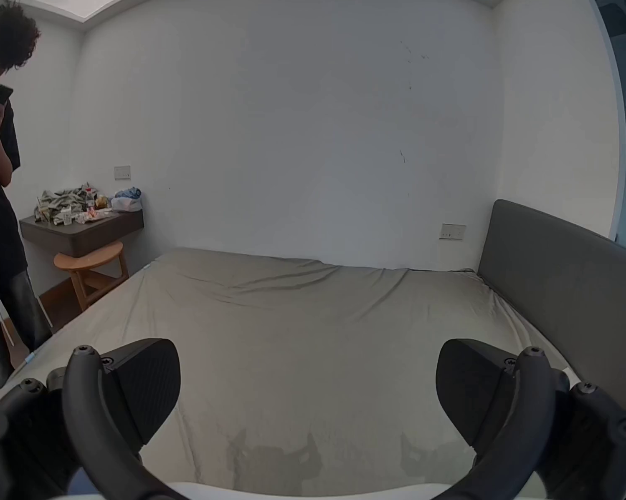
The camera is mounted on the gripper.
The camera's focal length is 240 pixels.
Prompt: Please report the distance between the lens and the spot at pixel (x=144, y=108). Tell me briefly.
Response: About 108.5 cm from the camera.

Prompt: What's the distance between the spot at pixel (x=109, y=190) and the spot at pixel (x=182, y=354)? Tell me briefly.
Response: The distance is about 148.4 cm.

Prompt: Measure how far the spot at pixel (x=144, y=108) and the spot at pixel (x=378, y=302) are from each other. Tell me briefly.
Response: Just about 179.6 cm.

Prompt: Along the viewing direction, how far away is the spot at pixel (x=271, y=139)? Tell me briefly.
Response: Estimated at 116.6 cm.

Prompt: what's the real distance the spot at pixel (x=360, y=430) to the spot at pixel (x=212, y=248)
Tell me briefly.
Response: Best guess: 128.9 cm.

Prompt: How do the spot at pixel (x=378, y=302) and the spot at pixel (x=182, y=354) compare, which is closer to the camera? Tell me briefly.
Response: The closer one is the spot at pixel (x=182, y=354).

